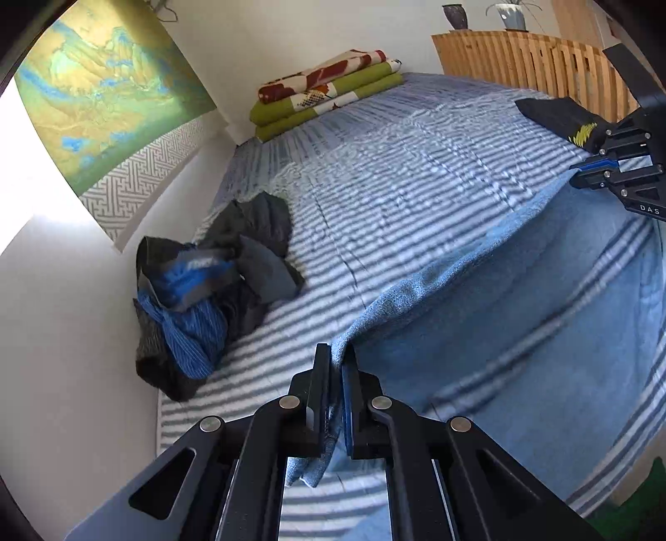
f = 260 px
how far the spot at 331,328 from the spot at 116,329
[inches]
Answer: Around 17.9 inches
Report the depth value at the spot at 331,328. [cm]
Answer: Around 35.0 centimetres
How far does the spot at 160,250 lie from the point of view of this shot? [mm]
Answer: Around 546 millimetres
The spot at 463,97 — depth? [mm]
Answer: Around 684 millimetres
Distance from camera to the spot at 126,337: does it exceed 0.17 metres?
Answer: Yes
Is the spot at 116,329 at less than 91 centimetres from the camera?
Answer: Yes
